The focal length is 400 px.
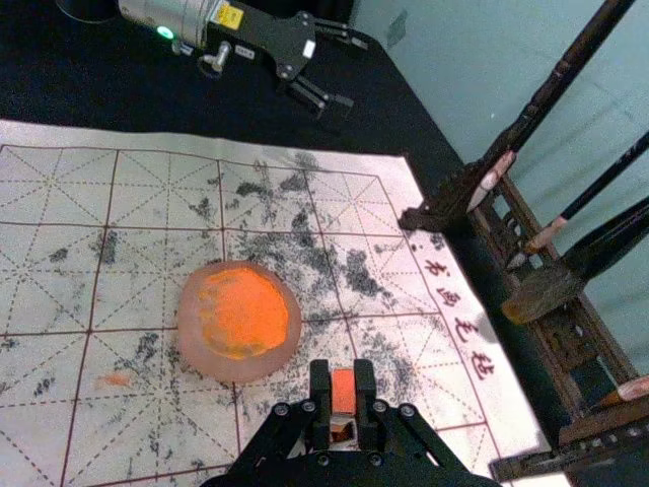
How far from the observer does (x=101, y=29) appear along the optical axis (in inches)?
21.38

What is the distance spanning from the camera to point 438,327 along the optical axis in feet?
1.205

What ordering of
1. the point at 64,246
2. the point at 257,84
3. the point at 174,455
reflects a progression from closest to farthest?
the point at 174,455
the point at 64,246
the point at 257,84

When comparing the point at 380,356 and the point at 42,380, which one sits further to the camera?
the point at 380,356

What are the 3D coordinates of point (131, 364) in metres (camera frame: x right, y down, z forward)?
(-0.132, 0.084, 0.274)

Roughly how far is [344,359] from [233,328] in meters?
0.092

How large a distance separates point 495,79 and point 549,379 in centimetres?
38.3

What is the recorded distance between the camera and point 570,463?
0.908 ft

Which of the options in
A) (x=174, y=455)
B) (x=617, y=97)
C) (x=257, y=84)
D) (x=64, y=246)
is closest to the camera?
(x=174, y=455)

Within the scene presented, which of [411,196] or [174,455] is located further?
[411,196]

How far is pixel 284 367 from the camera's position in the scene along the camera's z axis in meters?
0.304

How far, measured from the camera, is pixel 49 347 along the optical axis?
0.878ft

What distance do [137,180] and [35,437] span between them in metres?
0.231

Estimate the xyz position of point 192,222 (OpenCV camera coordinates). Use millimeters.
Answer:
(-120, -20, 370)

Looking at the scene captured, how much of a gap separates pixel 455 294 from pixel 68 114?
1.461 feet

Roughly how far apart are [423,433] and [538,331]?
0.769ft

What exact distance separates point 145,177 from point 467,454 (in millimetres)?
370

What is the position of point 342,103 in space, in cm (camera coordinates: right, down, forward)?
(1.9, -12.9, 36.9)

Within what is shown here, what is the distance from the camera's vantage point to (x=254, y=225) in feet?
1.278

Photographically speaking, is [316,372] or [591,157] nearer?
[316,372]

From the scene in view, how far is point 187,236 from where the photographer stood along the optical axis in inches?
14.12

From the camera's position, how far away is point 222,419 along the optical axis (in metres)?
0.268

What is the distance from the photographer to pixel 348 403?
0.507ft
